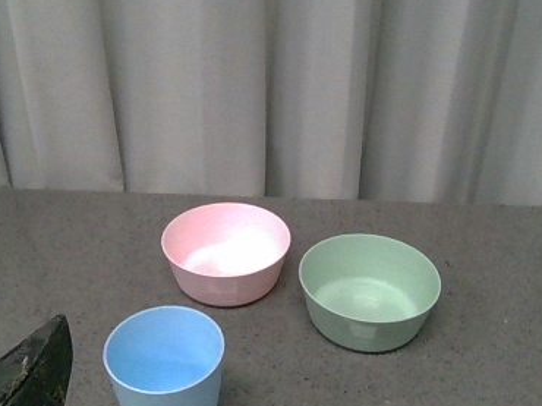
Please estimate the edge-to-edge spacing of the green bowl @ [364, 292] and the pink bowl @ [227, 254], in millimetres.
roughly 17 mm
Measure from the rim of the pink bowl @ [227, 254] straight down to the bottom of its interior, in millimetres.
roughly 43 mm
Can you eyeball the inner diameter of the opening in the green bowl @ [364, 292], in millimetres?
roughly 112 mm
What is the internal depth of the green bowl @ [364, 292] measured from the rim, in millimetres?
roughly 44 mm
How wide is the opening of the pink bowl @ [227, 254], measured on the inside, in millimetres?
roughly 117 mm
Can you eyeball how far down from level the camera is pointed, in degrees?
roughly 31°
